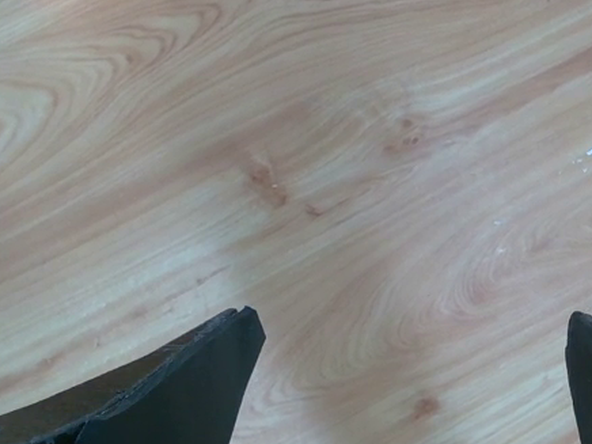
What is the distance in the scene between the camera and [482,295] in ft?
1.176

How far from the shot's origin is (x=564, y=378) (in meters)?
0.361

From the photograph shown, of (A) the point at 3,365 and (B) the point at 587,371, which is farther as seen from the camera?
(A) the point at 3,365

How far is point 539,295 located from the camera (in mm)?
360

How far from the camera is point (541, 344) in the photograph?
0.360 m

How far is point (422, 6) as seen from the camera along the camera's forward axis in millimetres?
355

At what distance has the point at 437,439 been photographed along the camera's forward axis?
1.179 feet

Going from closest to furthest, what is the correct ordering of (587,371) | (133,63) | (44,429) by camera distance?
(44,429)
(587,371)
(133,63)

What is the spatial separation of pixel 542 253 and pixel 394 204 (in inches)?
4.06

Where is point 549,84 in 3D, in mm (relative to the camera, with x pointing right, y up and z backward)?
(161, 89, -358)

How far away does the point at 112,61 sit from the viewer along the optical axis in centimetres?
35.1

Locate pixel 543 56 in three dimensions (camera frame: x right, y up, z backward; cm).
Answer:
(15.7, 10.6, -35.7)

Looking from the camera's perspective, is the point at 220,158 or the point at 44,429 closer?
the point at 44,429

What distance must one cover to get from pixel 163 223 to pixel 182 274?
0.031 meters

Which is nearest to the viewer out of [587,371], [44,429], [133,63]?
[44,429]

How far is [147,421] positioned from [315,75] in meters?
0.285

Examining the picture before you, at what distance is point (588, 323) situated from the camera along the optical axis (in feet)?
0.407

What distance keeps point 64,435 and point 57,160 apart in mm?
296

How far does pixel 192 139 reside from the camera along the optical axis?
353 millimetres

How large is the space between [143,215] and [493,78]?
8.83 inches

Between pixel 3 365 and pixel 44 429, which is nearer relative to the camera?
pixel 44 429

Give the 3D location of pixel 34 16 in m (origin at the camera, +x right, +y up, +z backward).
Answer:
(-0.136, 0.108, -0.350)

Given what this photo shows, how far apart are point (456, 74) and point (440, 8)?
1.58 inches
